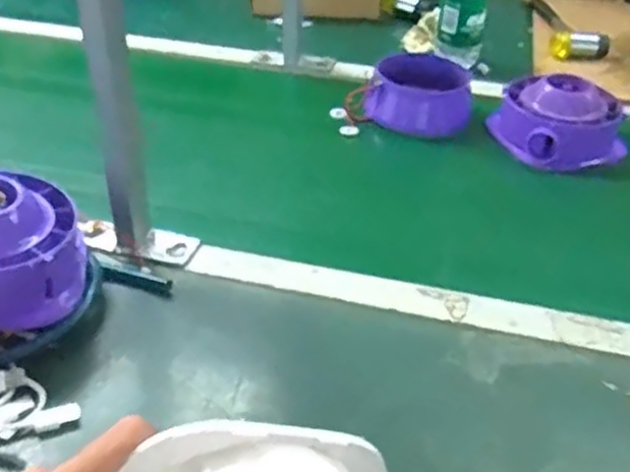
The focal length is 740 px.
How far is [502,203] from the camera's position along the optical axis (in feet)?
2.619

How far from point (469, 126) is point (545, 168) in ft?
0.336

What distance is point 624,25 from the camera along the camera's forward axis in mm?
1082

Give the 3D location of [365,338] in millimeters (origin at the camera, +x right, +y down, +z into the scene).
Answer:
(39, 78, 557)

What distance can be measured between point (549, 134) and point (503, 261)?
145mm

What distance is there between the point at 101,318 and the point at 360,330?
0.198 metres

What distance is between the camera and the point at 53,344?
0.529 metres

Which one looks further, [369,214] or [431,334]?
[369,214]

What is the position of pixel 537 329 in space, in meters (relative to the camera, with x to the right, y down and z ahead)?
(0.174, 0.073, 0.572)

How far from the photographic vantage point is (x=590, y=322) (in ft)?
1.906

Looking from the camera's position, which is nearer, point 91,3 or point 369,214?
point 91,3

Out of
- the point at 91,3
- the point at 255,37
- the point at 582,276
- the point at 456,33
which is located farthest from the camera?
the point at 255,37

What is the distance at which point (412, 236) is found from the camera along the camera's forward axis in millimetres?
770

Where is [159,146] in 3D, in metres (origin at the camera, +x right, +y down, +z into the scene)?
(-0.156, -0.089, 0.740)

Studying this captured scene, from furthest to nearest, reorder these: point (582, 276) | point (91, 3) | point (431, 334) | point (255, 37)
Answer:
point (255, 37), point (582, 276), point (431, 334), point (91, 3)

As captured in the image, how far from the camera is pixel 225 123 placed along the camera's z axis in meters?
0.799

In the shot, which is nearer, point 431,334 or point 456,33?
point 431,334

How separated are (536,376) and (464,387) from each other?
0.179 feet

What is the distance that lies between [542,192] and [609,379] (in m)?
0.318

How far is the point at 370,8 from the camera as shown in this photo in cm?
110.0

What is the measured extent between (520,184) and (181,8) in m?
0.596

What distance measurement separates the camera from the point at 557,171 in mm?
801

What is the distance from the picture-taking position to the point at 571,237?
768 mm
